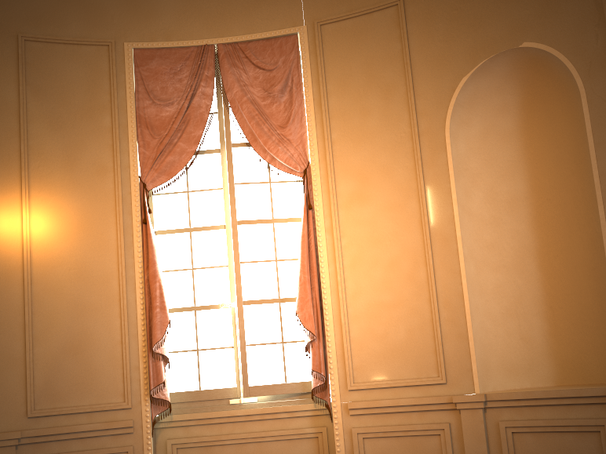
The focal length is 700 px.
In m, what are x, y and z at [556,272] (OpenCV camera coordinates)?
(1.75, 0.32, 4.81)

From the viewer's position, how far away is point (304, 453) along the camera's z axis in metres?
5.09

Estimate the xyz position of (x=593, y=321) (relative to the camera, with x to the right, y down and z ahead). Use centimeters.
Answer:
(192, 62, 458)

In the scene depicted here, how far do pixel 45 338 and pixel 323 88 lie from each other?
108 inches

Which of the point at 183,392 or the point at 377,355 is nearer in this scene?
the point at 377,355

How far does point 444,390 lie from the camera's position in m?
4.66

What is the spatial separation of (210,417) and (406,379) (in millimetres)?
1495

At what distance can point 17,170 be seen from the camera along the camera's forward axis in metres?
5.04

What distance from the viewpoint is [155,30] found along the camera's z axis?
18.3ft

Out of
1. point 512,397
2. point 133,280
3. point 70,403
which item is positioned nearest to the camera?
point 512,397

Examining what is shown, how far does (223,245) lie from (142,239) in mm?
628

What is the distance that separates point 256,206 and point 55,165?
1.52 meters

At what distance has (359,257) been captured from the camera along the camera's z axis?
5.04m

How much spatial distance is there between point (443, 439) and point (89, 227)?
294 cm

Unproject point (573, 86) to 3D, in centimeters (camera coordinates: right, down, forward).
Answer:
(178, -92, 468)

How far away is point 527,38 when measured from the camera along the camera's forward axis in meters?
4.68

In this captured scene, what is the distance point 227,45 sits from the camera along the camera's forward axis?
219 inches

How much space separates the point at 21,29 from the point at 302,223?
8.41ft

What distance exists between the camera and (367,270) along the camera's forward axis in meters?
5.01

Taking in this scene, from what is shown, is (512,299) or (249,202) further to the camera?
(249,202)

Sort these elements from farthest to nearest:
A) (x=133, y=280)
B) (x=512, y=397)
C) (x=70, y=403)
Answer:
(x=133, y=280) > (x=70, y=403) > (x=512, y=397)

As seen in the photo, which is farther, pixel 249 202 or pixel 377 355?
pixel 249 202

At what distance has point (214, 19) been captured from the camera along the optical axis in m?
5.61
